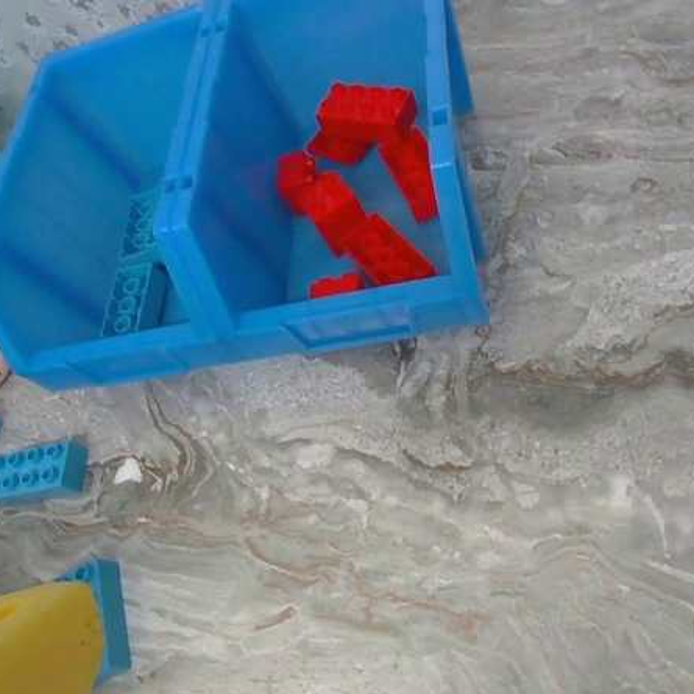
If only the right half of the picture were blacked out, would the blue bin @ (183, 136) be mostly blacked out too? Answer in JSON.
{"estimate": "no"}
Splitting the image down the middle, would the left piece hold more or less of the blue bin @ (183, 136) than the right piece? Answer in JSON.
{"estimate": "more"}
